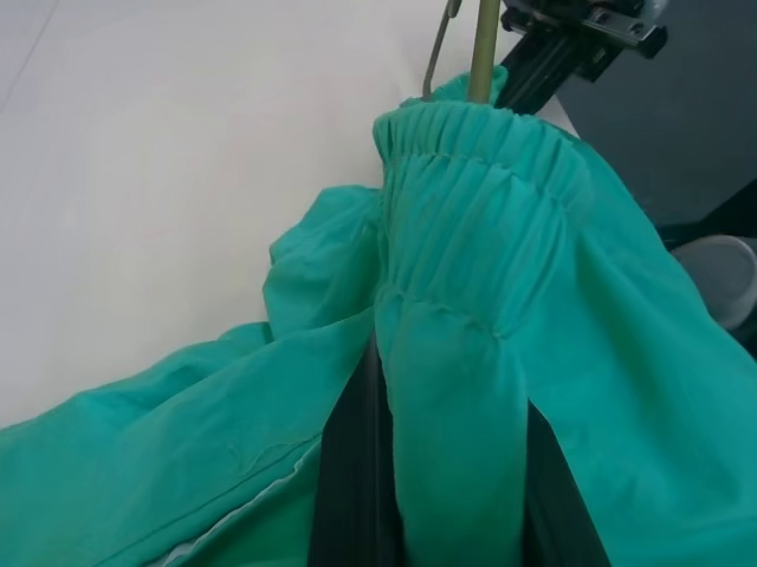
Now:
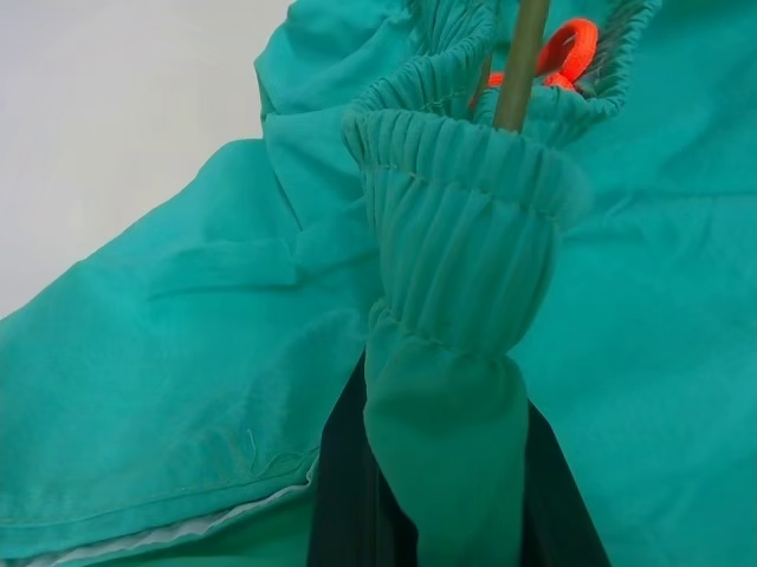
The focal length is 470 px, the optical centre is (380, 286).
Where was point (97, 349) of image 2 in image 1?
[82, 487]
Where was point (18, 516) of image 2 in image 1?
out of view
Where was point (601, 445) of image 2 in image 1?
out of view
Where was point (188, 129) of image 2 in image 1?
[171, 275]
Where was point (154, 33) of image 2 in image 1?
[149, 186]
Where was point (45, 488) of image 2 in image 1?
out of view
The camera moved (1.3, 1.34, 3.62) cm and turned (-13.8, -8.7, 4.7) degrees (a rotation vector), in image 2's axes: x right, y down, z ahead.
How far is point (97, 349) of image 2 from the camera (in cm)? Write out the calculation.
Match in image 1: (82, 487)
Lens distortion: small
Corrected for the turn = (82, 487) rotated by (13.8, 8.7, -4.7) degrees = (201, 371)
Shift in x = 201 − 97 = 104 px
Pixels from centre = 201 − 380 = -179 px
Depth = (focal length × move right − pixels from centre × move ahead) / shift = (470 × 1.3 − (-179) × 3.62) / 104 = (611 − (-647.98)) / 104 = 1258.98 / 104 = 12.1 cm
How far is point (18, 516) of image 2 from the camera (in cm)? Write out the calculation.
Match in image 1: out of view, so can't triangulate
Depth ≈ 10.3 cm
